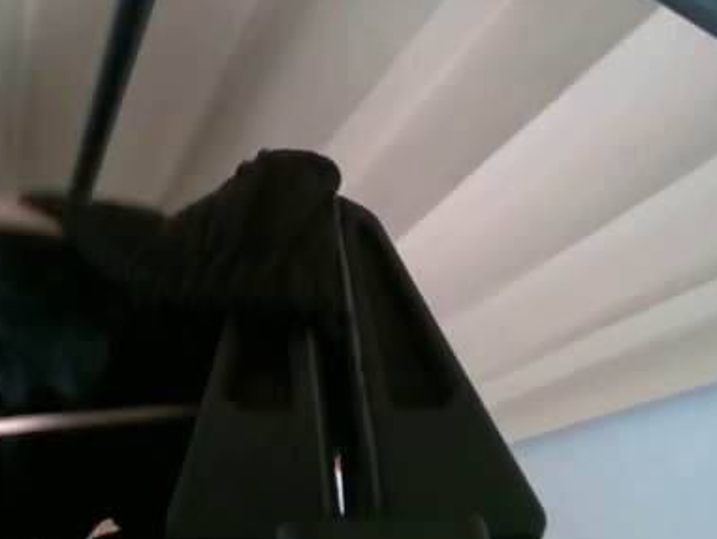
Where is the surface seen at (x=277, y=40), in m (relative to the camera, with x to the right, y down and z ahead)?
(-0.078, -0.218, 0.563)

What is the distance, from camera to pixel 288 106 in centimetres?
64.4

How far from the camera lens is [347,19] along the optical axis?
53.9 cm

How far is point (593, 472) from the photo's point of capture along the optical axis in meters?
1.090

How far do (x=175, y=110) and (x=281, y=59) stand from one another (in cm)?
15.7

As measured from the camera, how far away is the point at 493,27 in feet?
1.769

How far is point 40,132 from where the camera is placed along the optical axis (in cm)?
68.4

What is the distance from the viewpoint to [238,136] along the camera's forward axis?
68.6 centimetres

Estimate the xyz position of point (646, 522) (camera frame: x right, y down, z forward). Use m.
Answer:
(0.426, 0.380, 0.993)

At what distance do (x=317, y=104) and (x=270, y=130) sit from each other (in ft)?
0.223

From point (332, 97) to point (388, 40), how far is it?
3.71 inches

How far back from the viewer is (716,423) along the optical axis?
37.50 inches

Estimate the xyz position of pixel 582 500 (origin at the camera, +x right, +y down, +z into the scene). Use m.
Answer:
(0.368, 0.385, 1.092)

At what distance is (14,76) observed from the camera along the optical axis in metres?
0.595

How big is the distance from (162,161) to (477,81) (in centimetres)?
39.3

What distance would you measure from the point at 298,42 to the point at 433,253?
0.369m

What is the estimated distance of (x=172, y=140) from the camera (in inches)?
28.00
